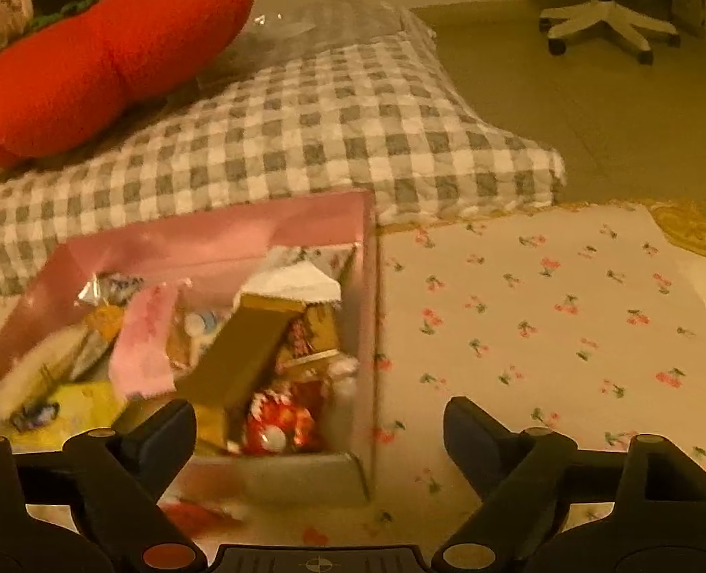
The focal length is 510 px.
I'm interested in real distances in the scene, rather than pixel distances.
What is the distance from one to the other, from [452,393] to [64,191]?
1.200 feet

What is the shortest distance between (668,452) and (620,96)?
1487 mm

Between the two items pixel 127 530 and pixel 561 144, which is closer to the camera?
pixel 127 530

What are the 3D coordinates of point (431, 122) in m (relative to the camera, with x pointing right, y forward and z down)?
(0.061, 0.370, -0.124)

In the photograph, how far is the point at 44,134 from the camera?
0.377 meters

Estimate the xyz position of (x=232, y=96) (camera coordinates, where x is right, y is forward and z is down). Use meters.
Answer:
(-0.111, 0.446, -0.178)

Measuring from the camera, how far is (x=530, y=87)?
1369 mm

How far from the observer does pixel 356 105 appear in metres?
0.386

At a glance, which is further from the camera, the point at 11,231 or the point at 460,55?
the point at 460,55

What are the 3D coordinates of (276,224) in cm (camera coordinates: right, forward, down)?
(-5.4, 35.6, -4.3)

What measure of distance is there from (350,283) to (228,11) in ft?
0.992

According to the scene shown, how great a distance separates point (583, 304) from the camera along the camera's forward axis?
28.1 cm

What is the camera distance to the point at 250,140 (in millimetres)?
382

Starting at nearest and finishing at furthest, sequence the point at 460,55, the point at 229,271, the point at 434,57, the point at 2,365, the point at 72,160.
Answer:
the point at 2,365
the point at 229,271
the point at 72,160
the point at 434,57
the point at 460,55

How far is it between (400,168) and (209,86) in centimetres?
25.3

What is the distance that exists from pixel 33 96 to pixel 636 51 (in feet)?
5.641

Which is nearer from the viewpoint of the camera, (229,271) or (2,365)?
(2,365)

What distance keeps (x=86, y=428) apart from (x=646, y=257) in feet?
1.166

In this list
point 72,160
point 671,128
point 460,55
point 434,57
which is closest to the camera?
point 72,160

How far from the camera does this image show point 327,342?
0.867 ft

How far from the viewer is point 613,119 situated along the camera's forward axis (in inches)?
45.62

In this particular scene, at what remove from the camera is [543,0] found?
1810 millimetres

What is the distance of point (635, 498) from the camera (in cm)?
6.5
